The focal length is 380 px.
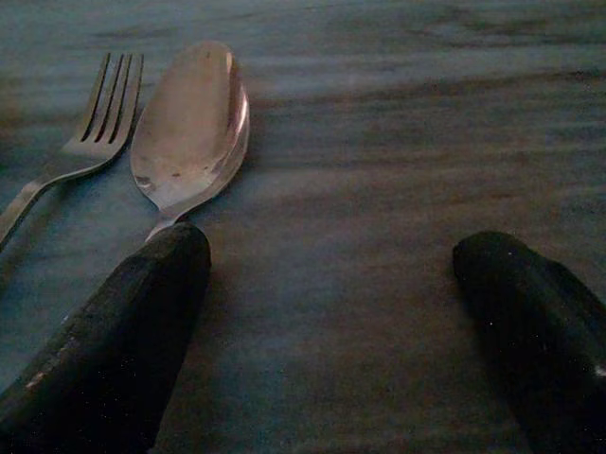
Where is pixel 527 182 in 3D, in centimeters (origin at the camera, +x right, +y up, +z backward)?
(7.0, 1.2, -11.8)

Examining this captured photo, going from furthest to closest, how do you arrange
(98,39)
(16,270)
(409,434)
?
(98,39), (16,270), (409,434)

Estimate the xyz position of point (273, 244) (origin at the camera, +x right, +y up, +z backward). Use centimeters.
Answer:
(-0.8, -0.6, -10.7)

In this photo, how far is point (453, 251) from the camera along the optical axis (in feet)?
0.337

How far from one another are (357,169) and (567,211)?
0.205 feet

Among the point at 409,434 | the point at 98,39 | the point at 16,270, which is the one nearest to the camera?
the point at 409,434

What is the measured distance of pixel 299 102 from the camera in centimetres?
14.6

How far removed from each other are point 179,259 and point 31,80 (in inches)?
5.39

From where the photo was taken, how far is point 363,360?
0.285ft

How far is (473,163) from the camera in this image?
12.4 centimetres

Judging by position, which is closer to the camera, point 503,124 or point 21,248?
point 21,248

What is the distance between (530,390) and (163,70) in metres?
0.164

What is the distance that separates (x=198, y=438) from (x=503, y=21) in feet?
0.684

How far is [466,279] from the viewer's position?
93mm

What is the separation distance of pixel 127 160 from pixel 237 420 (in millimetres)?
93

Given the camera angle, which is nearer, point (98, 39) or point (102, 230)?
point (102, 230)

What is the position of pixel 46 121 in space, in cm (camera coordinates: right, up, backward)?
(-9.6, 3.8, -14.2)

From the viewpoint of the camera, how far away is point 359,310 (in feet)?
0.309

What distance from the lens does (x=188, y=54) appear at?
134mm

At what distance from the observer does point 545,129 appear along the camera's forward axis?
13.3 centimetres

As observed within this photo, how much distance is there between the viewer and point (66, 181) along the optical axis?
12.0 cm

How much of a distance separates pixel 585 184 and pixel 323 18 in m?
0.137
